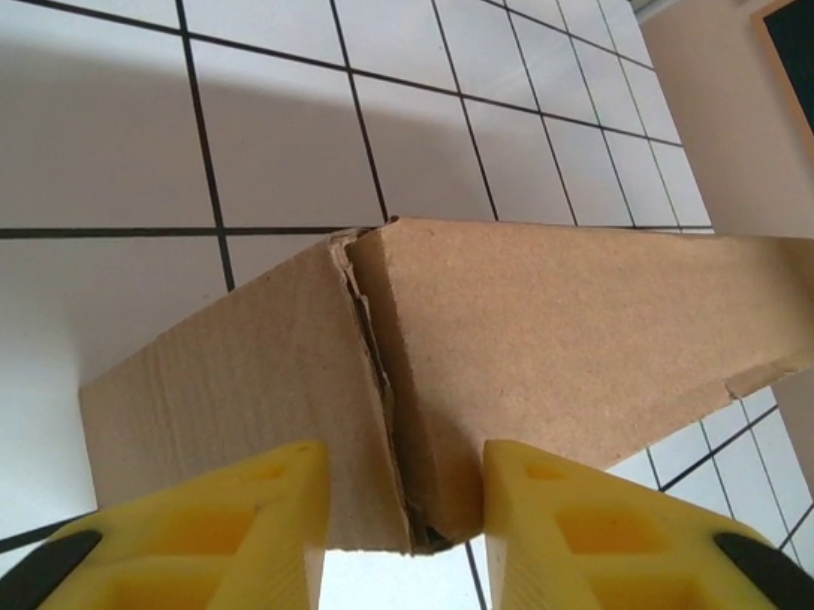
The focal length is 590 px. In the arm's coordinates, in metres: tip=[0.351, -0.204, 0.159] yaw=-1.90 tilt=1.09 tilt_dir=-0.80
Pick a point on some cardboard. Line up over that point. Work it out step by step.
Cardboard: at (407, 341)
Going straight down, the gripper lands at: (402, 469)
Error right in the picture ≈ -0.006 m
Error up in the picture ≈ 0.018 m
Picture right, in the arm's axes = (cos(yaw), sin(yaw)) = (cos(-1.90), sin(-1.90)) = (-0.323, -0.946)
Picture up, in the arm's axes = (-sin(yaw), cos(yaw)) = (0.946, -0.323)
Move = error right × picture right + error up × picture up = -0.006 × (-0.323, -0.946) + 0.018 × (0.946, -0.323) = (0.019, 0.000) m
Target = tip + move = (0.351, -0.204) + (0.019, 0.000) = (0.370, -0.204) m
Length of the move = √(0.019² + 0.000²) = 0.019 m
Lined up already (within 0.02 m)? 0.019 < 0.02, so yes
